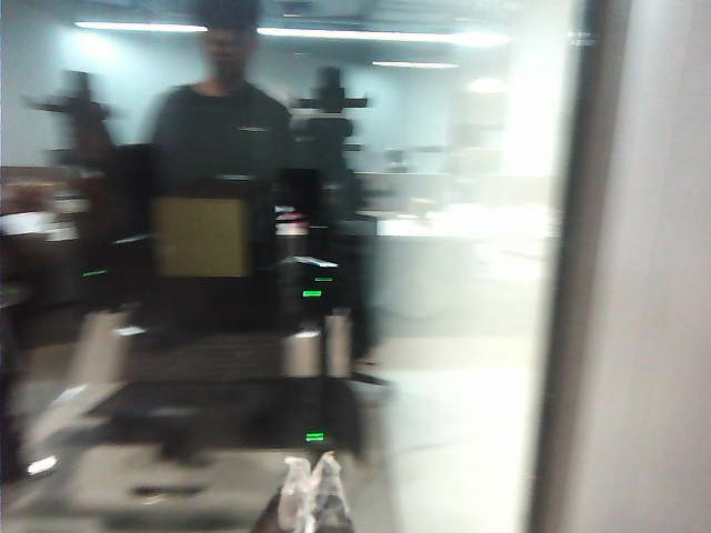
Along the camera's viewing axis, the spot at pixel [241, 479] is 39.7 inches out.
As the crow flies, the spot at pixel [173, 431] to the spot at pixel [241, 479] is 7.3 inches.
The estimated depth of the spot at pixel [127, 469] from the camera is 40.3 inches.
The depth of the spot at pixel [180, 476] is 39.7 inches.
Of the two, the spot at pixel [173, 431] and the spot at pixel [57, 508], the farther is the spot at pixel [173, 431].
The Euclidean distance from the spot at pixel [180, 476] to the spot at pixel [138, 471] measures 3.5 inches.
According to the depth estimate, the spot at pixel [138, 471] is 40.2 inches from the camera.
